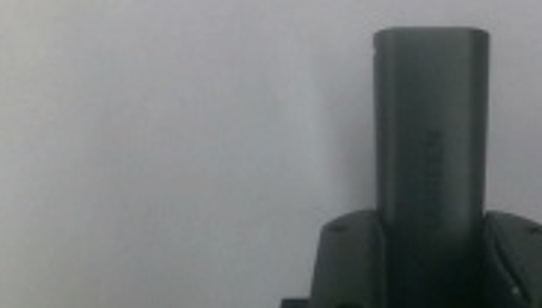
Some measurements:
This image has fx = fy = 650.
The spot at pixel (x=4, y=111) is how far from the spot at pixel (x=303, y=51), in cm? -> distance from the spot at pixel (x=303, y=51) to the spot at pixel (x=4, y=111) is roughly 6.8 centimetres
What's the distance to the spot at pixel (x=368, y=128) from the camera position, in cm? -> The distance between the lens and the spot at pixel (x=368, y=128) is 13.8 centimetres.
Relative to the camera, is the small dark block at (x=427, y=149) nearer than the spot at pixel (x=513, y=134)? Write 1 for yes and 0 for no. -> 1
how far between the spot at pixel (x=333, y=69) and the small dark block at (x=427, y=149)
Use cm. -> Going straight from the spot at pixel (x=333, y=69) to the small dark block at (x=427, y=149) covers 5.6 centimetres.
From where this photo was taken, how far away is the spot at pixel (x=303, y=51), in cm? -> Judging by eye, the spot at pixel (x=303, y=51) is 14.4 centimetres from the camera.
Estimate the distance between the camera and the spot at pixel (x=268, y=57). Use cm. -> The spot at pixel (x=268, y=57) is at a depth of 14.6 centimetres.
